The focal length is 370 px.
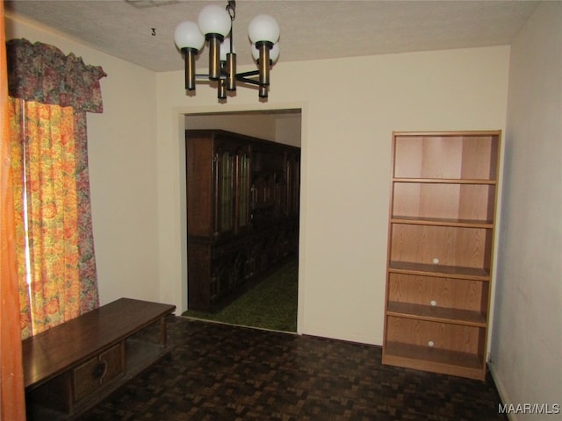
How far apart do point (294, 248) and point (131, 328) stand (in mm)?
4101

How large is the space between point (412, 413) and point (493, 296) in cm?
119

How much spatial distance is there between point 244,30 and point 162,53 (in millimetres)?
914

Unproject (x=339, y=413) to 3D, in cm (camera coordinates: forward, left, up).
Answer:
(234, -37, -127)

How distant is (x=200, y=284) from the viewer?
3.99 meters

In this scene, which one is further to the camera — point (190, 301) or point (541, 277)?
point (190, 301)

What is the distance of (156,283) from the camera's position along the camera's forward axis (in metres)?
3.91

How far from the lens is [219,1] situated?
2160 mm

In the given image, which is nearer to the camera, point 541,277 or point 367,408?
point 541,277

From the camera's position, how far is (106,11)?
90.7 inches

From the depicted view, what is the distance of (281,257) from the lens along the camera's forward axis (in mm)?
5926

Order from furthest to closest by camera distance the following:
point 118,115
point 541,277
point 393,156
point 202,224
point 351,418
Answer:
point 202,224 → point 118,115 → point 393,156 → point 351,418 → point 541,277

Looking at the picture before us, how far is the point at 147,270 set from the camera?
375 cm

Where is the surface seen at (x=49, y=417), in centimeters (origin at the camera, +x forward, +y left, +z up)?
(221, 137, -122)

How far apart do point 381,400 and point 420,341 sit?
0.79 meters

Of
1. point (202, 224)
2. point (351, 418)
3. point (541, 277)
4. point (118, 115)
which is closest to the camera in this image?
point (541, 277)

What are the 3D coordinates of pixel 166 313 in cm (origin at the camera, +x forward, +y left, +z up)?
(300, 92, -83)

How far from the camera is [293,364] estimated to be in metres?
2.93

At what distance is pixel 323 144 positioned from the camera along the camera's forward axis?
3.25 meters

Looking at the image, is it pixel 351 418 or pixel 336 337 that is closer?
pixel 351 418

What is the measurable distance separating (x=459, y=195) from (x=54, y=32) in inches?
127

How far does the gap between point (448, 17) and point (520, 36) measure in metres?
0.61

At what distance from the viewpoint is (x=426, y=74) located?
2.95 metres
